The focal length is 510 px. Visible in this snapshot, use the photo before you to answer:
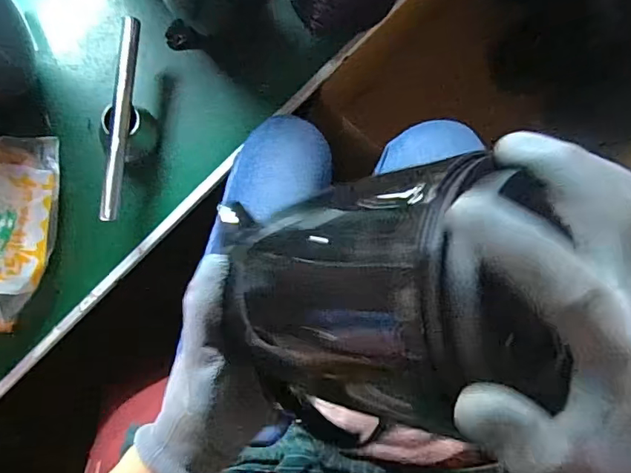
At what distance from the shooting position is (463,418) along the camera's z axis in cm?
19.1

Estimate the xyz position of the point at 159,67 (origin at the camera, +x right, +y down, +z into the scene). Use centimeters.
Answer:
(-17.2, -18.5, 54.7)

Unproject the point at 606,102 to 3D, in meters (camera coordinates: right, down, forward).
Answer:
(0.498, -0.232, 0.955)

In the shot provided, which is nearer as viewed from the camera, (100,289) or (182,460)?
(182,460)

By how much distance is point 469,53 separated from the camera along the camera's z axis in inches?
40.21

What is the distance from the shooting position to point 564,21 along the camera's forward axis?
93.5cm

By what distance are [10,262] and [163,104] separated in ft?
0.76

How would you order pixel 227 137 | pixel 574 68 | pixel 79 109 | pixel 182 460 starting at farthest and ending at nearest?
pixel 574 68
pixel 227 137
pixel 79 109
pixel 182 460

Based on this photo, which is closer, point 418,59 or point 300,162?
point 300,162

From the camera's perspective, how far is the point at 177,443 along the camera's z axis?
30.9 cm

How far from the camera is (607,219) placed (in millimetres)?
210

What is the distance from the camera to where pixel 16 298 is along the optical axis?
0.48m

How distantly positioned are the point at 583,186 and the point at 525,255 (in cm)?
4.8

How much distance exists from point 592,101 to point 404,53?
34.2 centimetres

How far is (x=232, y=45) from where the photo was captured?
0.58 m

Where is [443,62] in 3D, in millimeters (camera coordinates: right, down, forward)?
(245, -342, 1040)

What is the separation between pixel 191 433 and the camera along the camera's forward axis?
307 millimetres

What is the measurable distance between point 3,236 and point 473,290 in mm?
408

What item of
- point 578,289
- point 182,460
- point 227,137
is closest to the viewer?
point 578,289

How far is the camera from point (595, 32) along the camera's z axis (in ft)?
3.01

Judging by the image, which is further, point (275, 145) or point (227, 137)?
point (227, 137)

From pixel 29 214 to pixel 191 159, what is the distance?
7.34 inches

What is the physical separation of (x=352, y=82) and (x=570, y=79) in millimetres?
386
